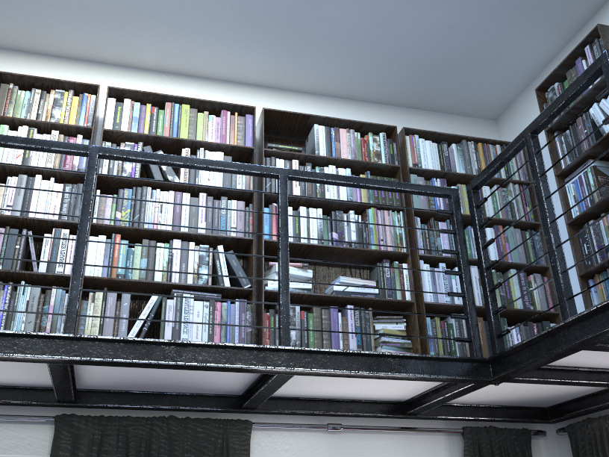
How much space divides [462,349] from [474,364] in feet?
2.55

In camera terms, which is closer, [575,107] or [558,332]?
[558,332]

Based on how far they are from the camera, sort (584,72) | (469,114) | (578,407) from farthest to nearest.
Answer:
(469,114) > (578,407) > (584,72)

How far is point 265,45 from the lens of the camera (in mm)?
3983

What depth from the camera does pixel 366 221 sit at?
3.81 metres

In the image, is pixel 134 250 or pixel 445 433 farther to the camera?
pixel 445 433

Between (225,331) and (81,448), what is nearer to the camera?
(81,448)

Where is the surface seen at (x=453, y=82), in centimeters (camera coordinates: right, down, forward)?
(98, -96, 437)

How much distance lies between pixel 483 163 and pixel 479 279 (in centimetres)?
80

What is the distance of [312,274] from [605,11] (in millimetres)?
2217

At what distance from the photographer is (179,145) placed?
372 cm

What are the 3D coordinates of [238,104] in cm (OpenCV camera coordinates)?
(-39, -73, 387)

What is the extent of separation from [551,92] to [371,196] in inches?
45.3

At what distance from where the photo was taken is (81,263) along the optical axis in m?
2.56

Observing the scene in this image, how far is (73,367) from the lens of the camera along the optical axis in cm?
276

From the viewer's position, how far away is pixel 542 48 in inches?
161

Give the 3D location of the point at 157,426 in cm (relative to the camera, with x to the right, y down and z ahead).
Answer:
(-70, 95, 318)

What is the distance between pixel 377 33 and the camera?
3.92 metres

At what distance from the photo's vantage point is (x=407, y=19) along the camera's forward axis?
12.5 feet

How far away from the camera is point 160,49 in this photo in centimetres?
398

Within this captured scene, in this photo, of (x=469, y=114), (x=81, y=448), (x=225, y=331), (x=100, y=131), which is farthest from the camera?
(x=469, y=114)

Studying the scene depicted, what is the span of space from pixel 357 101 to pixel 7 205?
2.35 m

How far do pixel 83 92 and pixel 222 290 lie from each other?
1409 millimetres
